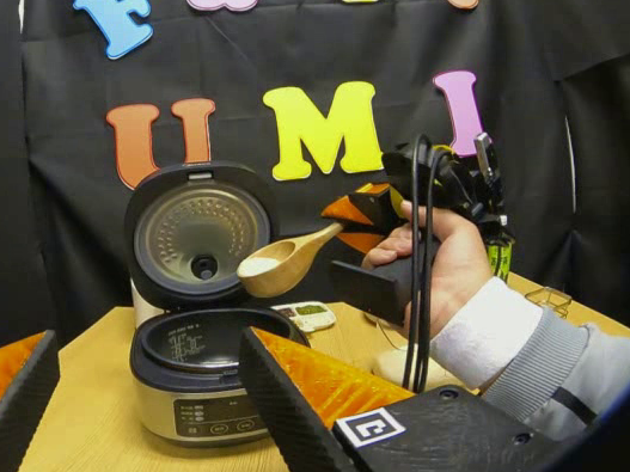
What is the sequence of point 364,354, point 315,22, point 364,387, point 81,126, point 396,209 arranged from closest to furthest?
1. point 364,387
2. point 396,209
3. point 364,354
4. point 81,126
5. point 315,22

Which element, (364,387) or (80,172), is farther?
(80,172)

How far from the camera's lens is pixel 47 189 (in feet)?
2.92

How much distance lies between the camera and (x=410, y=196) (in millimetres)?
321

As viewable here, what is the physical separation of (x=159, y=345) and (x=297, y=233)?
655mm

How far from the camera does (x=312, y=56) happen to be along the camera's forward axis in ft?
3.41

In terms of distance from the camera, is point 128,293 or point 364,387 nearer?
point 364,387

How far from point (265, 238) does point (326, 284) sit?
61.5cm

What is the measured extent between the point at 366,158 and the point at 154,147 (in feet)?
2.04

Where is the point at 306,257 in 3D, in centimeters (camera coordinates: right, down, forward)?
(-0.6, 1.8, 29.3)

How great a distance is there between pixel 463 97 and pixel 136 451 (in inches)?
49.90

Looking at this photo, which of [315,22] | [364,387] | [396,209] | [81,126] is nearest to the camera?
[364,387]

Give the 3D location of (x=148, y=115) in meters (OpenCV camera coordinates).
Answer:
(-0.458, -0.388, 0.950)

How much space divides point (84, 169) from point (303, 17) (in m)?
0.85

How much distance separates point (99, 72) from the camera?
0.89m

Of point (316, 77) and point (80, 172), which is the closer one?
point (80, 172)

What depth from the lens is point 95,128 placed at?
91.1cm

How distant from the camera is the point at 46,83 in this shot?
2.707 feet

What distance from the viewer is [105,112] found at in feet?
3.00

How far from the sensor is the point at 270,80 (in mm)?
1026

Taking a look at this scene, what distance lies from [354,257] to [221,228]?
66.8 centimetres

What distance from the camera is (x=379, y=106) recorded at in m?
1.10

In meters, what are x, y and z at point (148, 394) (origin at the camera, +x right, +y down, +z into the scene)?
(-0.161, 0.209, 0.366)
